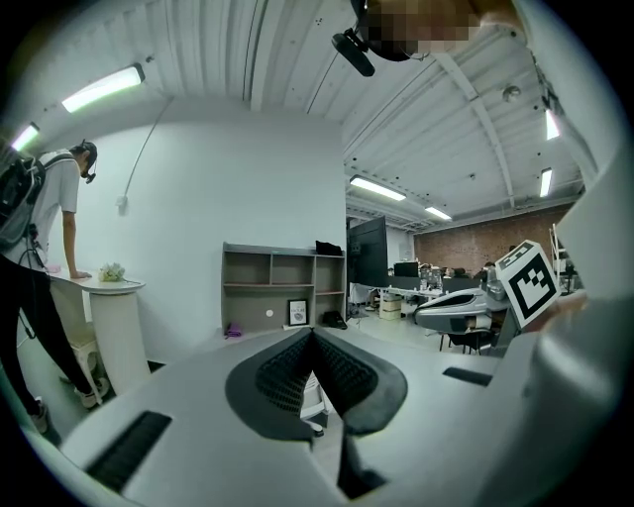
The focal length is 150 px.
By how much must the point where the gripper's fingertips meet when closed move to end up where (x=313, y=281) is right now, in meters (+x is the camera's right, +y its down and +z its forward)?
(-0.017, 0.151, 0.959)

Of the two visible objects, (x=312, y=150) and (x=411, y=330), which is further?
(x=411, y=330)

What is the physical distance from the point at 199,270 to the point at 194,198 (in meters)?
0.539

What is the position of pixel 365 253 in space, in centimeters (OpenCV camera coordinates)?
(55.9, 0.4, 161.1)

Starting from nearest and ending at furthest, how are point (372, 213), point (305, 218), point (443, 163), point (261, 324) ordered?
1. point (261, 324)
2. point (305, 218)
3. point (443, 163)
4. point (372, 213)

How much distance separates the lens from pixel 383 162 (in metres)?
2.231

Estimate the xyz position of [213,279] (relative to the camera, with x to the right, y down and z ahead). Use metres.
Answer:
(-0.706, 0.183, 0.921)

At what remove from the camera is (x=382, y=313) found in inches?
128.23

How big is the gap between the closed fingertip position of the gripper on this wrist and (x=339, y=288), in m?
1.153

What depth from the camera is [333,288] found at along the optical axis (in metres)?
1.250

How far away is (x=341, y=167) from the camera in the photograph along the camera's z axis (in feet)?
4.623

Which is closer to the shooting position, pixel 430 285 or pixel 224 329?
pixel 224 329

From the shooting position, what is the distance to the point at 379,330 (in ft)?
8.368

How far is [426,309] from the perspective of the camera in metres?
0.184

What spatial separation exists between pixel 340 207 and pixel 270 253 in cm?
78.3

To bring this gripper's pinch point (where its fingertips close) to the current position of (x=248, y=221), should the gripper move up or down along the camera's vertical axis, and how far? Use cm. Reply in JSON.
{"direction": "up", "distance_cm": 29.3}

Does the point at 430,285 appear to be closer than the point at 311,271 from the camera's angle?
No

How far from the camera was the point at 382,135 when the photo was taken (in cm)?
164.0

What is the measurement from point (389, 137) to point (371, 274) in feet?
6.327

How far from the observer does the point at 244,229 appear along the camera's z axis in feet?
3.365

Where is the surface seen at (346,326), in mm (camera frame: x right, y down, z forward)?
(236, 547, 1045)

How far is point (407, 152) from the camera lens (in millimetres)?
1875

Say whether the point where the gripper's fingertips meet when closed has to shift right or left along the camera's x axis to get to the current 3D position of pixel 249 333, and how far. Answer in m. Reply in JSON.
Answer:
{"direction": "left", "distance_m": 0.458}

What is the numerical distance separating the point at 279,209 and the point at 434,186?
357.3 centimetres

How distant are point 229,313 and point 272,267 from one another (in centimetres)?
45.7

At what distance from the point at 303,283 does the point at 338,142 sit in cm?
156.8

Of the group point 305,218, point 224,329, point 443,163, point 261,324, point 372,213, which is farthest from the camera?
point 372,213
